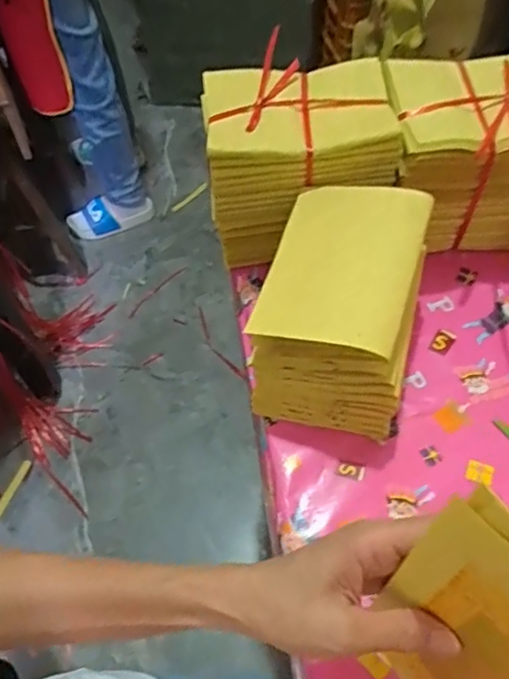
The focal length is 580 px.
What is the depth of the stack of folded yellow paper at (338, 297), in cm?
49.5
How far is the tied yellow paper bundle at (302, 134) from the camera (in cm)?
55.6
